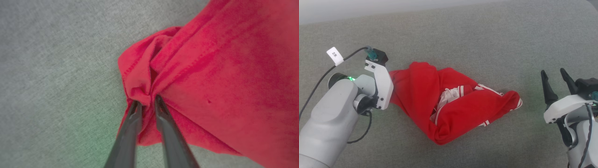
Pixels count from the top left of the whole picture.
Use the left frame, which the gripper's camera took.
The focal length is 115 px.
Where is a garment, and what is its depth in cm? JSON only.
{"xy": [210, 70], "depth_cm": 9.7}
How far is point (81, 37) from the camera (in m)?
0.092
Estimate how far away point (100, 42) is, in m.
0.093
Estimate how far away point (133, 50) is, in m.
0.091
